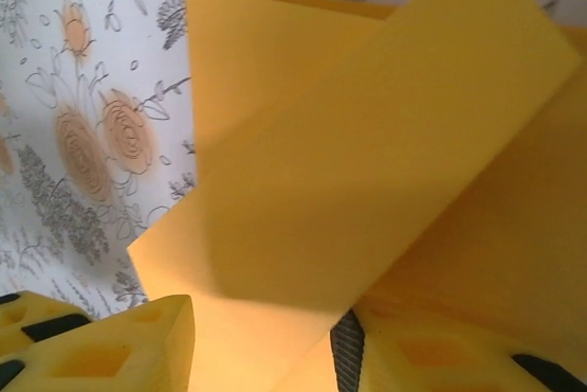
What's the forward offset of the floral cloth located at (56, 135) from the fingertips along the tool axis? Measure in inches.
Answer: The fingertips would draw level with the floral cloth located at (56, 135) after a forward move of 3.7 in.
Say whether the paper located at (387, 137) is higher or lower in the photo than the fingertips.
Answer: In the photo, the paper located at (387, 137) appears higher than the fingertips.
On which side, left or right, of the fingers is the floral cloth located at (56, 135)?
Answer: To bring the tool in line with the floral cloth located at (56, 135), nudge it left.
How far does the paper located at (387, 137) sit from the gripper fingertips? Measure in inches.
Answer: The distance from the fingertips to the paper located at (387, 137) is 2.1 in.
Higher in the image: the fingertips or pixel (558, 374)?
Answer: In the image, the fingertips appear higher than pixel (558, 374).
